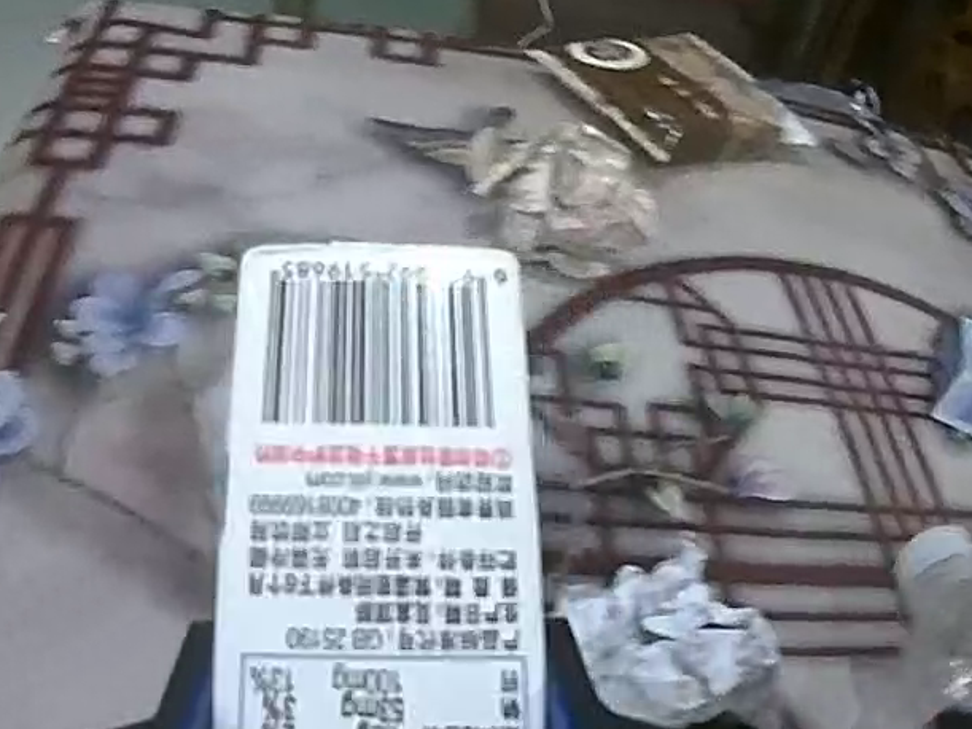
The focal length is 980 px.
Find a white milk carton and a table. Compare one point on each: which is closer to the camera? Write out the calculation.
White milk carton: pixel (376, 613), depth: about 11.1 cm
Table: pixel (105, 422), depth: about 39.1 cm
Compare the depths: 11.1 < 39.1
Closer to the camera: white milk carton
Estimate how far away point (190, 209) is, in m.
0.490
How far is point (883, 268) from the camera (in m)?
0.551
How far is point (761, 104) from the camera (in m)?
0.599
